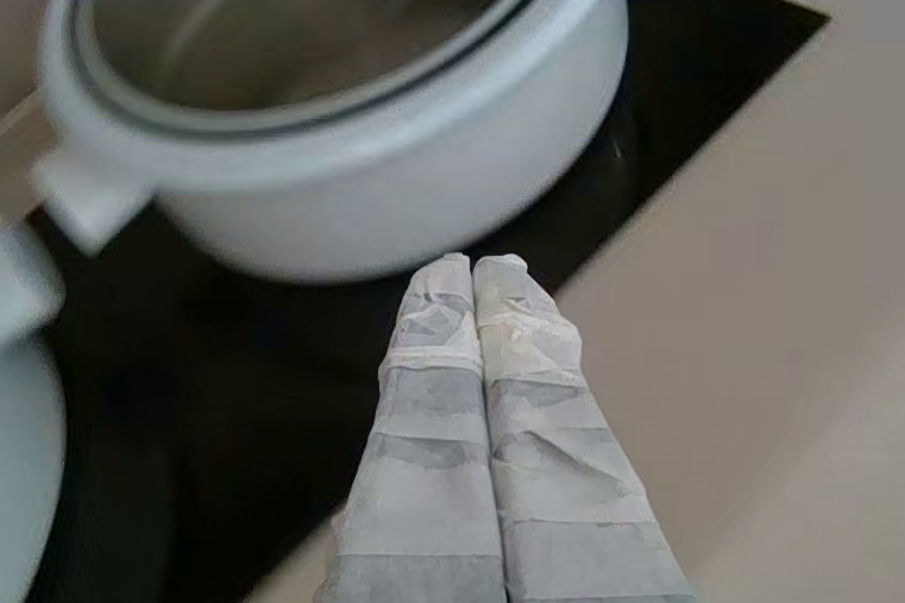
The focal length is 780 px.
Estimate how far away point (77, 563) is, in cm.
40.2
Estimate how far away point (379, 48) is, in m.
0.54
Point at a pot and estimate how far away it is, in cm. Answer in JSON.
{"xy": [339, 114], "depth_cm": 34.4}
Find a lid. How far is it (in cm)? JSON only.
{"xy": [244, 29], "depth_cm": 54.2}
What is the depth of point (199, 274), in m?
0.48
